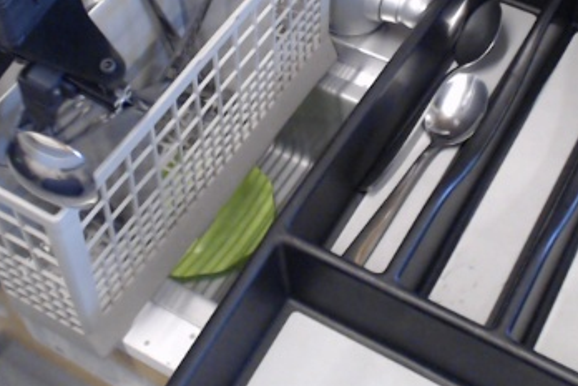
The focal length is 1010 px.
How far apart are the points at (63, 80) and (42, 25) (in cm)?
2.5
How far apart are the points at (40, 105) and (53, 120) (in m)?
0.02
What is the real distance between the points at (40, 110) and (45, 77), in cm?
2.5
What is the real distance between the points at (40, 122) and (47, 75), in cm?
4.5
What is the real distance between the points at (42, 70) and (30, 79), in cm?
0.5
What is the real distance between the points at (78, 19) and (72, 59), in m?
0.02
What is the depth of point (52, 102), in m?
0.38
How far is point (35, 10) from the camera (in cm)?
36.0
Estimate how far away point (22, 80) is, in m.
0.38
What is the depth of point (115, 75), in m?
0.36
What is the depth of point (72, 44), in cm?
36.5
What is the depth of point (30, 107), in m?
0.40
